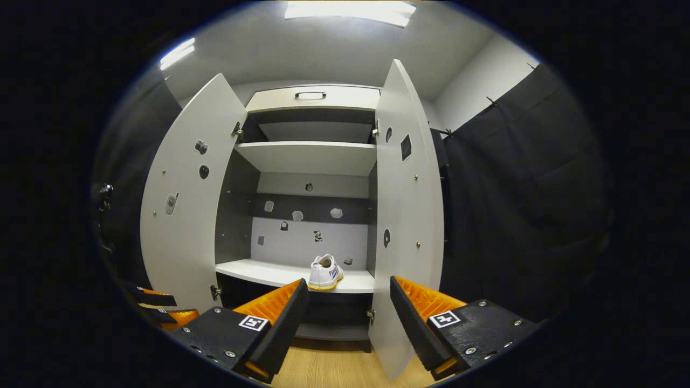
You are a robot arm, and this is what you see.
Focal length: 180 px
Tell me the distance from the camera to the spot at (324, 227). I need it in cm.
approximately 70 cm

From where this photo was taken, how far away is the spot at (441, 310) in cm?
approximately 8 cm

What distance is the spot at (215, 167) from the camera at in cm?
approximately 39 cm

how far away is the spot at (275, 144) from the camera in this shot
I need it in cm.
approximately 50 cm

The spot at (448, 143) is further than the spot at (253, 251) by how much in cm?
approximately 39 cm

